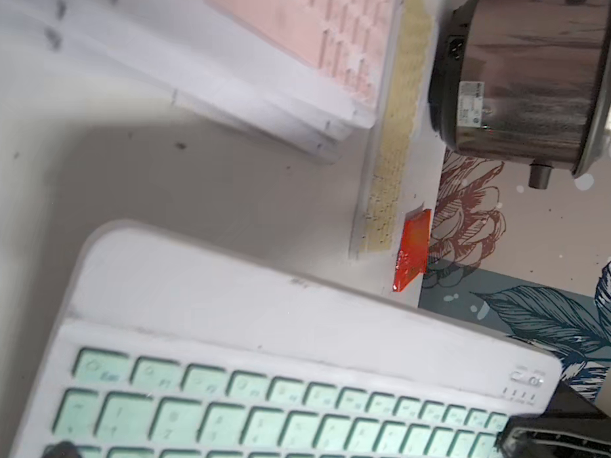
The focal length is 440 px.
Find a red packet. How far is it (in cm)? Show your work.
Pixel: (411, 255)
Opposite edges: (407, 285), (420, 210)
Apparent span = √((420 − 407)² + (285 − 210)²) = 76 px
Real span ≈ 9.1 cm
Depth = focal length × real span ÷ apparent span = 440 × 9.1 ÷ 76 = 52.7 cm
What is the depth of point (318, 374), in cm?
16.5
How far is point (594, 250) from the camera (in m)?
0.64
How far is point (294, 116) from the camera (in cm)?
22.7
